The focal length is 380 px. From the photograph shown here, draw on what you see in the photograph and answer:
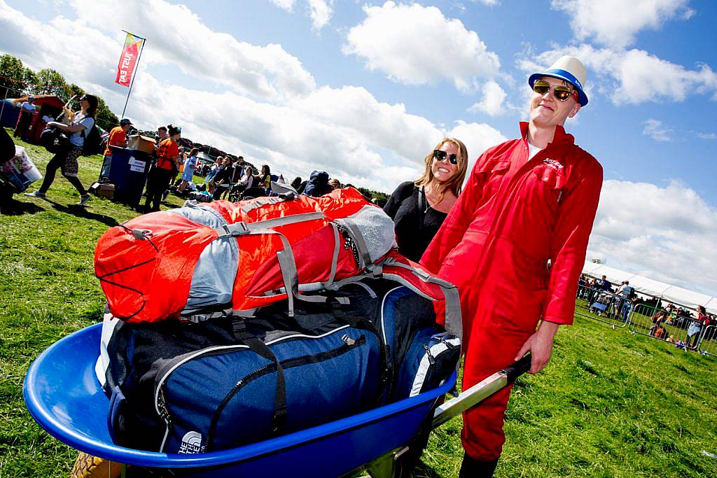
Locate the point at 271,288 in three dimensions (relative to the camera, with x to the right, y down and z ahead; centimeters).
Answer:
(-36, 21, 158)

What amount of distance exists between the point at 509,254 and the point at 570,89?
1072mm

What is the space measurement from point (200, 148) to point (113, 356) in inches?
1405

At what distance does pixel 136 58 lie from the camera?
21266 millimetres

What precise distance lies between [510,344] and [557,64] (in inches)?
67.0

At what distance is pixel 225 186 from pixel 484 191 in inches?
540

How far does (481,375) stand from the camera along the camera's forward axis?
7.28 feet

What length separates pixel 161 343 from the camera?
1.34 m

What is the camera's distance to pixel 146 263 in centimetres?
137

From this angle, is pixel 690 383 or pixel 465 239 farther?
pixel 690 383

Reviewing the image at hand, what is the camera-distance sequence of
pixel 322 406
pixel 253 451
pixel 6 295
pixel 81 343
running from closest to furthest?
pixel 253 451 → pixel 322 406 → pixel 81 343 → pixel 6 295

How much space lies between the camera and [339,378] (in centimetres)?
145

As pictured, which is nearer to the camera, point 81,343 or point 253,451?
point 253,451

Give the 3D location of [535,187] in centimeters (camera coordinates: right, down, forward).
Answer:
(99, -29, 214)

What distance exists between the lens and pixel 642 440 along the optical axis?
4.32 m

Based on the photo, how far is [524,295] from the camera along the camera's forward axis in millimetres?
2109

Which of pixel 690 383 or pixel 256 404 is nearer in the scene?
pixel 256 404

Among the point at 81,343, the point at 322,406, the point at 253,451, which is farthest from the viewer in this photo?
the point at 81,343

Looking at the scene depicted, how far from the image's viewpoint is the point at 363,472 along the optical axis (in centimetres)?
226

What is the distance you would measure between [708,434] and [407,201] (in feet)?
18.1

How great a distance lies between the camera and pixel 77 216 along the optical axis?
6.80 metres

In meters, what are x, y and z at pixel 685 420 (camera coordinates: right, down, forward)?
(4.65, 2.58, 5.44)

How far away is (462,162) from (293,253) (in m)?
2.17
